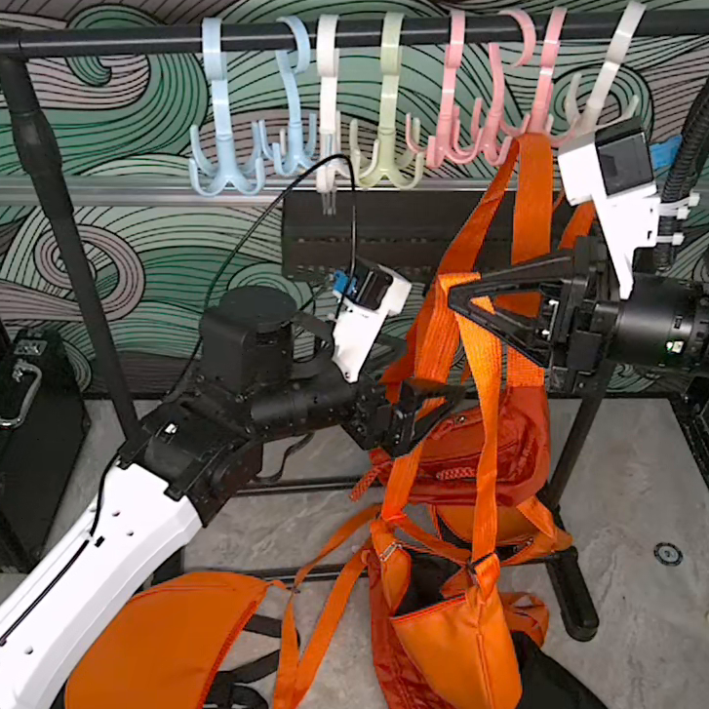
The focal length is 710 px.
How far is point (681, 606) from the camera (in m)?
0.98
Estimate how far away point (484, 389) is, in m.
0.50
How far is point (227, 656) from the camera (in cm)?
93.2
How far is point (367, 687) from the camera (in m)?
0.91
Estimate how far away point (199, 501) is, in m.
0.50
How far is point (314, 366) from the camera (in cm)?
58.6
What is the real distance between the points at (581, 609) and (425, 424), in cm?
49.2
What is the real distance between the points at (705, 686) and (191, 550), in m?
0.72
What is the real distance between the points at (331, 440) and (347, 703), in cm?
42.6
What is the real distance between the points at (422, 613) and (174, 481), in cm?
32.8
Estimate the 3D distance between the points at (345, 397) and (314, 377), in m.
0.03
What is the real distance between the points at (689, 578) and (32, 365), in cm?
96.9
